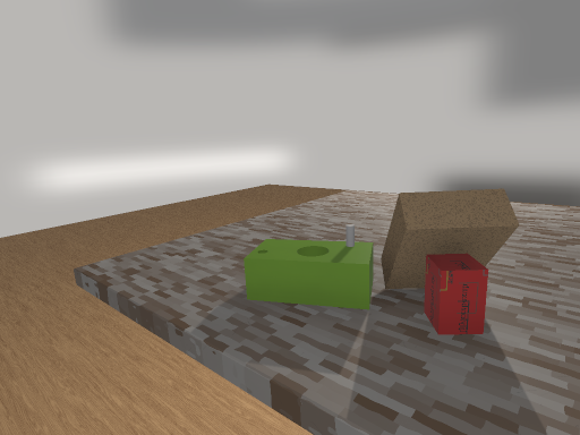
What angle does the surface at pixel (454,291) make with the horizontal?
90 degrees

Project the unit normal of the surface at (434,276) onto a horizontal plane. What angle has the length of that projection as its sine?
90 degrees

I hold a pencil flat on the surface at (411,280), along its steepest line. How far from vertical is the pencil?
42 degrees

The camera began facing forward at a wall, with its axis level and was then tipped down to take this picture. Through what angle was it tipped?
13 degrees

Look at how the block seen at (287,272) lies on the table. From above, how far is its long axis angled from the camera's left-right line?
16 degrees

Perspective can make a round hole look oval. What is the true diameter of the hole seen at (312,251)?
0.039 metres

